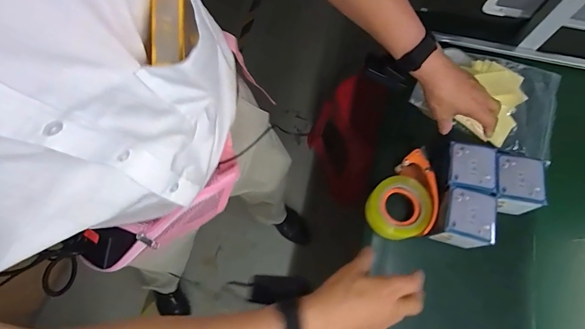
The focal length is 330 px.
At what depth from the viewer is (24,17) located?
164 mm

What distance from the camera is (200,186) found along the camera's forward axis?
392mm

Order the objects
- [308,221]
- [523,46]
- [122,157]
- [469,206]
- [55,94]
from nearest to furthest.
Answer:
1. [55,94]
2. [122,157]
3. [469,206]
4. [523,46]
5. [308,221]

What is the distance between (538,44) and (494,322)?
0.627 metres

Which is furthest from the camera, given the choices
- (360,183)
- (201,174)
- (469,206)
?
(360,183)

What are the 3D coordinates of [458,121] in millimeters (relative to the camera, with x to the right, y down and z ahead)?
(364, -94, 722)

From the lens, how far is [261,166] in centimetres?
70.6

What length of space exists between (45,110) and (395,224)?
0.547m

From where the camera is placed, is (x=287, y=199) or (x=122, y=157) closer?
(x=122, y=157)

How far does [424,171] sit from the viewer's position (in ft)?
2.033

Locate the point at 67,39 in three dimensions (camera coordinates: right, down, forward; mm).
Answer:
(-125, -69, 184)

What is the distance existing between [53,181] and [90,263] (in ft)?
0.782

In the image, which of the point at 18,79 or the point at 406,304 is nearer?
the point at 18,79

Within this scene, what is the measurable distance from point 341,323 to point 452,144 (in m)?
0.390

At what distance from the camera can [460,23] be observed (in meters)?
0.836

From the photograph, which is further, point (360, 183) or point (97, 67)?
point (360, 183)

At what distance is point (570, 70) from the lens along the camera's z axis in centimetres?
79.8

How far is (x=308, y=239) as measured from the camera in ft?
4.273

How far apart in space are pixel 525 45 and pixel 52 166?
36.77 inches

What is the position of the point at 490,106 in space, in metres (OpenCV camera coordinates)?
(0.299, -0.087, 0.497)

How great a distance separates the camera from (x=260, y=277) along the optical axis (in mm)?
400

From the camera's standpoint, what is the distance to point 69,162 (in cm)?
25.7

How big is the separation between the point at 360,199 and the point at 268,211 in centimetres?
36.0
